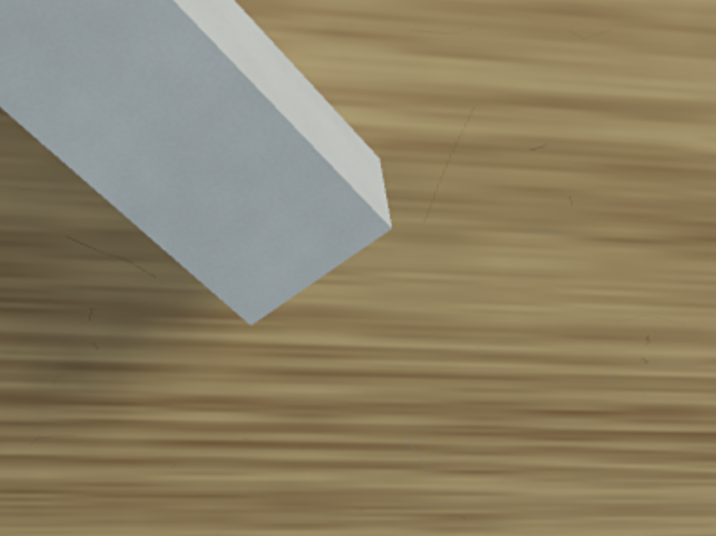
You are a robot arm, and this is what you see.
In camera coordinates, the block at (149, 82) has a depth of 22.4 cm.
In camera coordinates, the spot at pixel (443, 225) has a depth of 29.1 cm.
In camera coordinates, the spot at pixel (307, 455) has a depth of 33.9 cm.
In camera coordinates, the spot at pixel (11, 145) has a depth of 26.8 cm.
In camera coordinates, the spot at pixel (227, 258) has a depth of 25.2 cm.
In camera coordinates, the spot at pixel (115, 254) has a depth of 28.9 cm.
